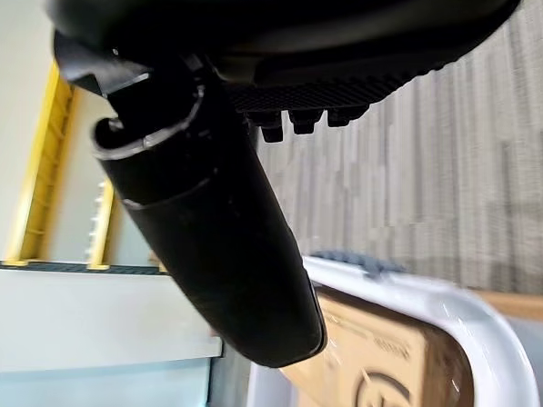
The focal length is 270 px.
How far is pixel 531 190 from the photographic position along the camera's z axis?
19.98 inches

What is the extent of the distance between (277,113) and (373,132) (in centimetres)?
96.8

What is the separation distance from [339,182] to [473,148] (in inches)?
20.03

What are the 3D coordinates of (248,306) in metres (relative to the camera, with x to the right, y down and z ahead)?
(-0.005, 0.023, 0.060)

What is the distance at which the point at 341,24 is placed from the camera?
43 mm

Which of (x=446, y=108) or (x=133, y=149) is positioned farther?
(x=446, y=108)

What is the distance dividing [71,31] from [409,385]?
0.287 metres

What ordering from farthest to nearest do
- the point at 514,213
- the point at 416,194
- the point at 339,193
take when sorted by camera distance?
the point at 339,193 > the point at 416,194 > the point at 514,213

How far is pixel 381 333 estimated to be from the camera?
0.255m

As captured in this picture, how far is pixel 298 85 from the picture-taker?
5.9cm

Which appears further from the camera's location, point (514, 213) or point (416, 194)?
point (416, 194)

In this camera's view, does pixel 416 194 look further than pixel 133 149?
Yes

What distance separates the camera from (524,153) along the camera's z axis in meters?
0.531

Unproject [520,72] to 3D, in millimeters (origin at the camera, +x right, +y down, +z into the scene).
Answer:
(521, -275, 558)

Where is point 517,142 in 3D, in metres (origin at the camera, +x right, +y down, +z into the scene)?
(0.502, -0.125, 0.545)

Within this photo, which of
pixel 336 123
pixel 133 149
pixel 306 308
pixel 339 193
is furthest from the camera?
pixel 339 193

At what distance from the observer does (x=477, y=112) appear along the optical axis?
64.1 cm

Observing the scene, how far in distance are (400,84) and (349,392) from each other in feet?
1.038

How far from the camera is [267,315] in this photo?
2.48 inches

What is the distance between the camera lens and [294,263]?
0.063 meters

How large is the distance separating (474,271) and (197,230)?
28.13 inches

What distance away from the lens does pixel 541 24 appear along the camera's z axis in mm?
528

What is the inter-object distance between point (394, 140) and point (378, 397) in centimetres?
78.5
